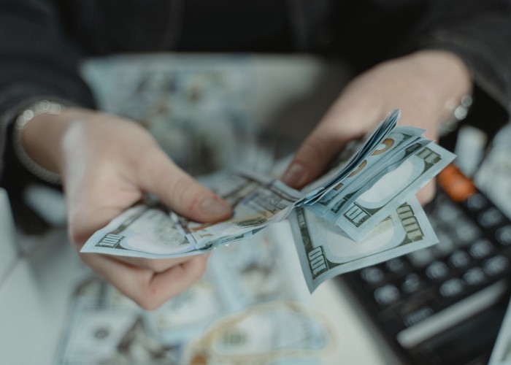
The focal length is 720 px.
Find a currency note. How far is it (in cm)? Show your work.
Location: (350, 253)
Endpoints: (298, 252), (432, 228)
Span in the image = √((432 - 298)² + (252 - 228)²) = 136 px
Real span ≈ 6.5 cm
Depth = focal length · real span / span in the image = 720 · 6.5 / 136 = 34.4 cm
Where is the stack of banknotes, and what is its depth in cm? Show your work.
Location: (314, 212)
Endpoints: (81, 250), (452, 159)
Span in the image = √((452 - 81)² + (250 - 159)²) = 382 px
Real span ≈ 18.7 cm
Depth = focal length · real span / span in the image = 720 · 18.7 / 382 = 35.2 cm
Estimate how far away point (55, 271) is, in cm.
44.5
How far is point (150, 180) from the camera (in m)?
0.40
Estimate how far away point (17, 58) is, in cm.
50.9
